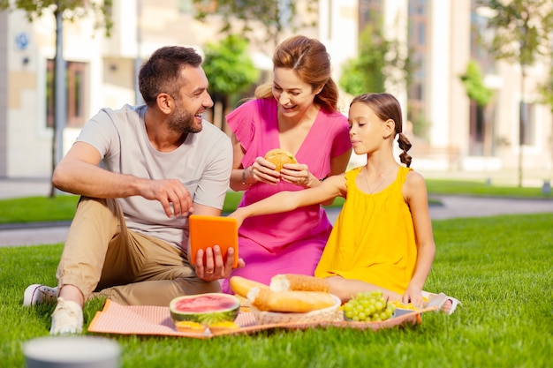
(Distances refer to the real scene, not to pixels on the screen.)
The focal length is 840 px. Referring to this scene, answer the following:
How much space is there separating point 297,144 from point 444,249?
3.50 m

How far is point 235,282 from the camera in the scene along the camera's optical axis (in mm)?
4133

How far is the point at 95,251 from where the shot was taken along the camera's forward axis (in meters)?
4.09

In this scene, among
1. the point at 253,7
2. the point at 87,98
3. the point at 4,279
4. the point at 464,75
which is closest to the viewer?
the point at 4,279

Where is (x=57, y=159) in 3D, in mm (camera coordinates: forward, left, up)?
(19562, 5117, 579)

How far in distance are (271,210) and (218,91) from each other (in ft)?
80.6

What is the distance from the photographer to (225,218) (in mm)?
3988

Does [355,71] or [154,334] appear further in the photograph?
[355,71]

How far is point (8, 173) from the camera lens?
25.6m

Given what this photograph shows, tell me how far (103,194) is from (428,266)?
5.89 ft

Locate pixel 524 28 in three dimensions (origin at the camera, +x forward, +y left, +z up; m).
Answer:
(21.31, -6.32, 3.96)

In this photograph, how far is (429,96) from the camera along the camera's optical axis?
41094 millimetres

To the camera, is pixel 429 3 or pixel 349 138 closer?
pixel 349 138

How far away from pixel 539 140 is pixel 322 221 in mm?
42831

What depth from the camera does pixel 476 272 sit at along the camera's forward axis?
6.51m

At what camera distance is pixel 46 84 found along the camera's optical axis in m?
26.1

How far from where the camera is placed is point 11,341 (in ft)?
11.8

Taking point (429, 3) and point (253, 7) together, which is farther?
point (429, 3)

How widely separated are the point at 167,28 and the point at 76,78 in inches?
155

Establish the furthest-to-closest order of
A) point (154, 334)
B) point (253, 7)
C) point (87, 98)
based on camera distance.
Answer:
point (87, 98)
point (253, 7)
point (154, 334)

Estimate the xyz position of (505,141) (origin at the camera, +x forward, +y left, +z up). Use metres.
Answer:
(41.75, -11.45, 2.12)

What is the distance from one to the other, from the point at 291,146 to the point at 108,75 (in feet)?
76.7

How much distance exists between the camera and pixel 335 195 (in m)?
5.07
